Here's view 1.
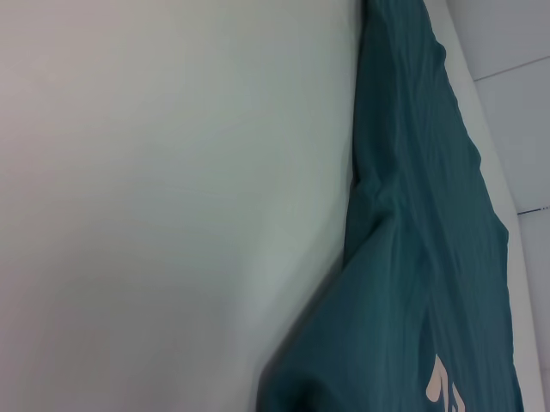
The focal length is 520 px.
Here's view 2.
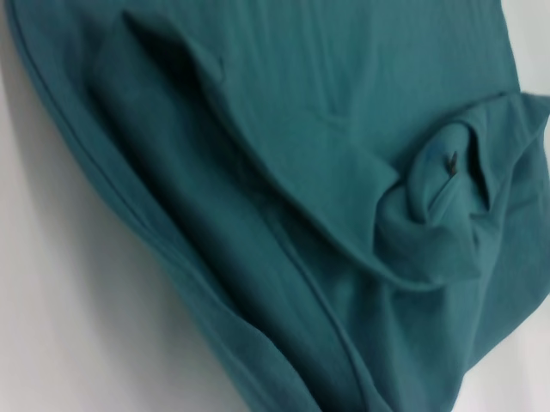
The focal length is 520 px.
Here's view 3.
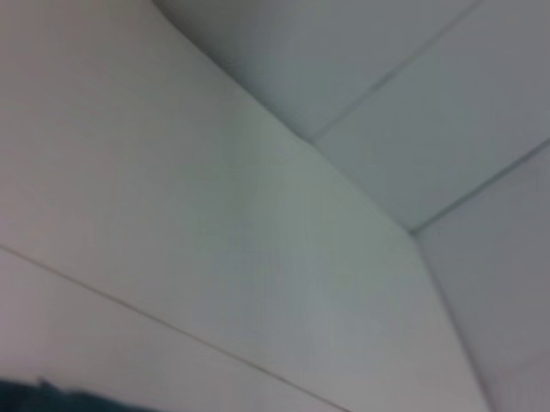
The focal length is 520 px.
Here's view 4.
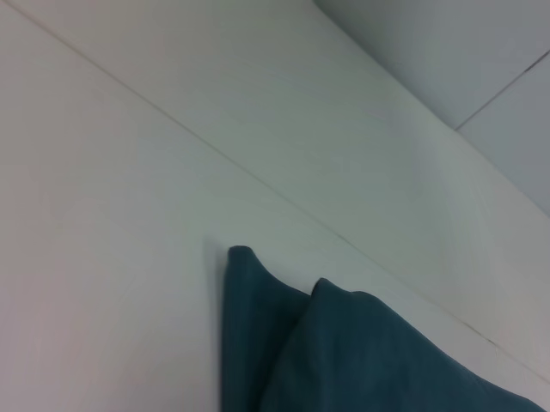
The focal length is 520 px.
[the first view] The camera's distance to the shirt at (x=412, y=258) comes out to 33.3 centimetres.
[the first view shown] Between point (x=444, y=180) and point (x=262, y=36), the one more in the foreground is point (x=262, y=36).
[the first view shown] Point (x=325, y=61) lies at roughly 31.1 centimetres from the camera.
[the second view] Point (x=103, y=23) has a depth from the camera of 21.2 centimetres.
